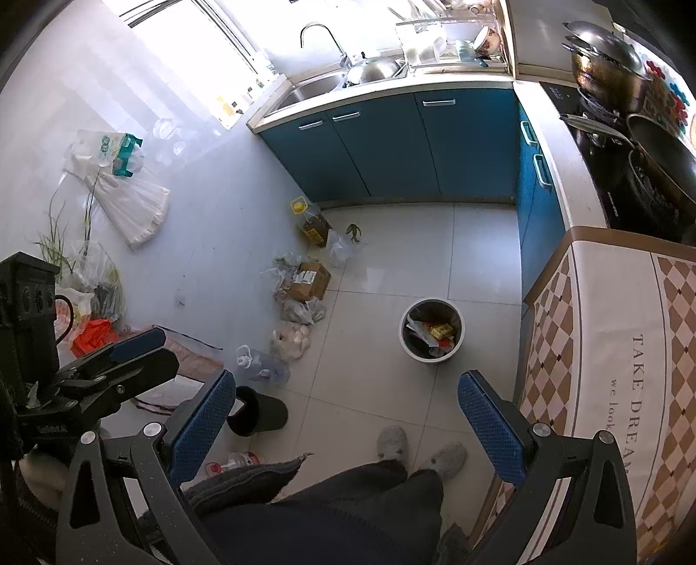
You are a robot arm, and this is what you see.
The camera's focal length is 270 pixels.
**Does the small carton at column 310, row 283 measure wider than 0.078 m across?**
yes

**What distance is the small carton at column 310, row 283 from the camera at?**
1.40 m

